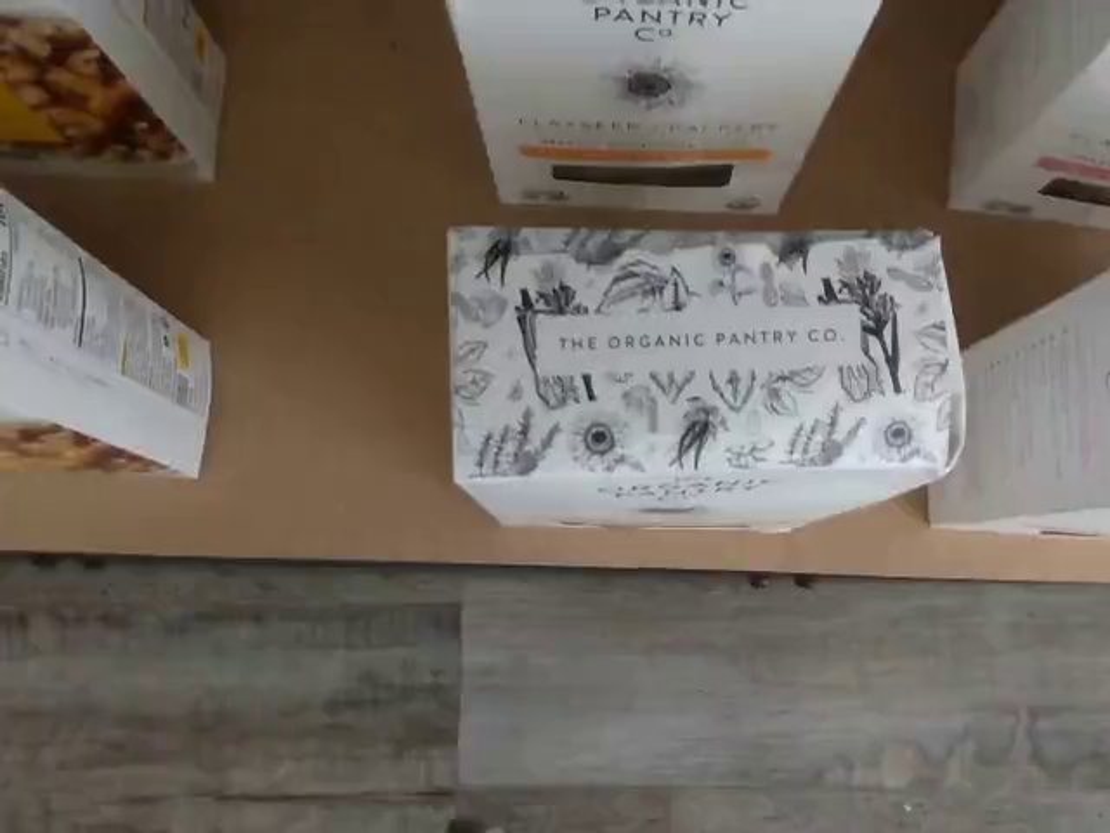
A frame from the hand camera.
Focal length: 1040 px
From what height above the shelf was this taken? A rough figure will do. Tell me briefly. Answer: The camera is 43 centimeters above the shelf.
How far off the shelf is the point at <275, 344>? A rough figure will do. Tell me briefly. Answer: Measured up from the shelf, the point at <275, 344> is at 0 centimeters.
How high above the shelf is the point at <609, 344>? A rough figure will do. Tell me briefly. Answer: Measured up from the shelf, the point at <609, 344> is at 19 centimeters.
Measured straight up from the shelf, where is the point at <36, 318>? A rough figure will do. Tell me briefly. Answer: The point at <36, 318> is 14 centimeters above the shelf.
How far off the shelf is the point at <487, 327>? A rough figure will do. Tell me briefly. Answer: The point at <487, 327> is 18 centimeters above the shelf.
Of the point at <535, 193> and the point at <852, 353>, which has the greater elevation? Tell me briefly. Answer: The one that's higher is the point at <852, 353>.
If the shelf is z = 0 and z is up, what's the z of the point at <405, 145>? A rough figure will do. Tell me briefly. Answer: The point at <405, 145> is 0 centimeters above the shelf.
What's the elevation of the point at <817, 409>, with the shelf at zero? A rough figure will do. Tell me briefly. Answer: Measured up from the shelf, the point at <817, 409> is at 19 centimeters.
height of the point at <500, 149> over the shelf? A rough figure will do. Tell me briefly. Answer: Measured up from the shelf, the point at <500, 149> is at 8 centimeters.
